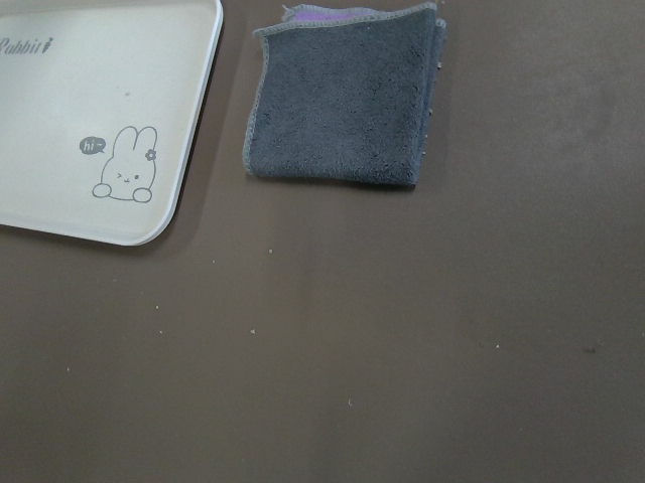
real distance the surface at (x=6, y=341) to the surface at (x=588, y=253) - 0.43 metres.
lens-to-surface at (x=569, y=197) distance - 0.27 metres.
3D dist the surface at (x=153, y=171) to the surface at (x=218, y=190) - 0.06 metres.
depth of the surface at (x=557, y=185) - 0.27 metres.
